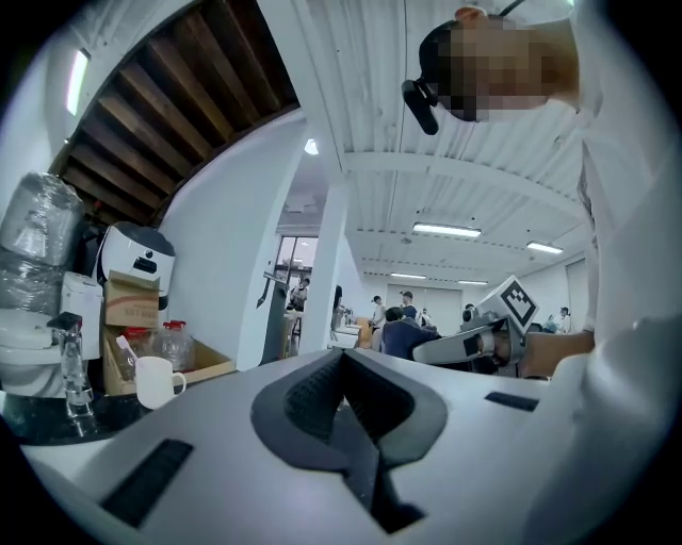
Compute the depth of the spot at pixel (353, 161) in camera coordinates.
roughly 1650 mm
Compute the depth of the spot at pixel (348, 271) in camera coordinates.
roughly 4475 mm
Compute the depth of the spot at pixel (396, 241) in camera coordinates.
roughly 3499 mm
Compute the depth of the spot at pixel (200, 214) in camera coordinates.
roughly 1094 mm
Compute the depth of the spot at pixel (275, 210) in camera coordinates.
roughly 958 mm
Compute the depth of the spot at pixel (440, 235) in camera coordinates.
roughly 3095 mm
